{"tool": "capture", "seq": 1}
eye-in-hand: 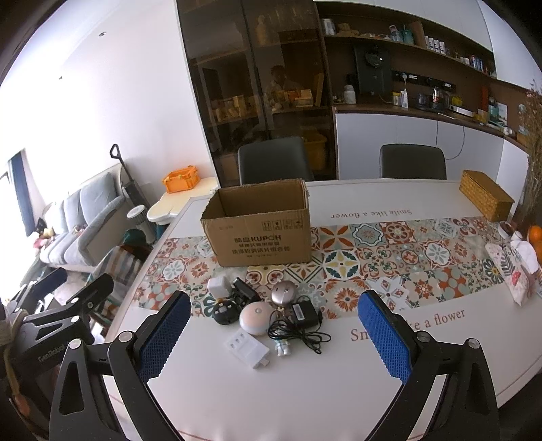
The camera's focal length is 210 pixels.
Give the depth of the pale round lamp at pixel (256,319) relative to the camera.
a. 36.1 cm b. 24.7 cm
a. 36.1 cm
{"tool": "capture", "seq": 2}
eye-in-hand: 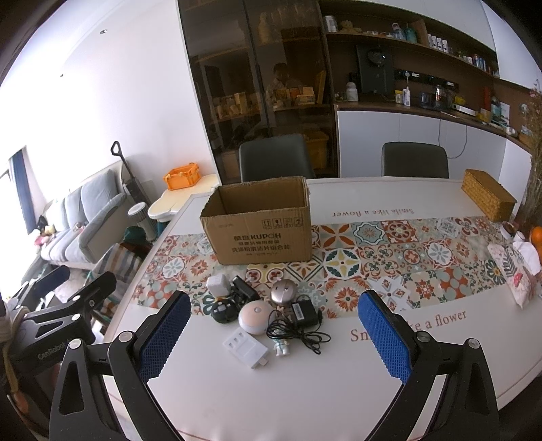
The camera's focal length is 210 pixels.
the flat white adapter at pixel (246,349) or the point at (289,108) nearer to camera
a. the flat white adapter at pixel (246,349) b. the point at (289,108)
a. the flat white adapter at pixel (246,349)
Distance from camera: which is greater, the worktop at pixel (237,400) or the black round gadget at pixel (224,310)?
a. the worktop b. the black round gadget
b. the black round gadget
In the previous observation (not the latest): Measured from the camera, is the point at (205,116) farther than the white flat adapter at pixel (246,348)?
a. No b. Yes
b. Yes
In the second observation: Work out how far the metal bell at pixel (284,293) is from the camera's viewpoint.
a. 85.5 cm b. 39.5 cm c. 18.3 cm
b. 39.5 cm
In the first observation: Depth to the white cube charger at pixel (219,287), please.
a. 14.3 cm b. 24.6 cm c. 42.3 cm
c. 42.3 cm
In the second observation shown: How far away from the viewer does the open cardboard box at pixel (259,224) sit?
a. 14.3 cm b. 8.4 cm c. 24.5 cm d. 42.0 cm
d. 42.0 cm
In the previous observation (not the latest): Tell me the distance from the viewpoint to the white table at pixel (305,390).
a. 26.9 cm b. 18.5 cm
a. 26.9 cm
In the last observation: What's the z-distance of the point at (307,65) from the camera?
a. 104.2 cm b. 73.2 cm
a. 104.2 cm
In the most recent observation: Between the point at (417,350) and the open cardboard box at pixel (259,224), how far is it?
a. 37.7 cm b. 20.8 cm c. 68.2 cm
a. 37.7 cm
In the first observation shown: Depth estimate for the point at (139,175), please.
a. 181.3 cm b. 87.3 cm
a. 181.3 cm
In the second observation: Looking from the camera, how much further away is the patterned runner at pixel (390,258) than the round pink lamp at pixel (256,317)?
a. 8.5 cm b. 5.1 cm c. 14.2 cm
a. 8.5 cm
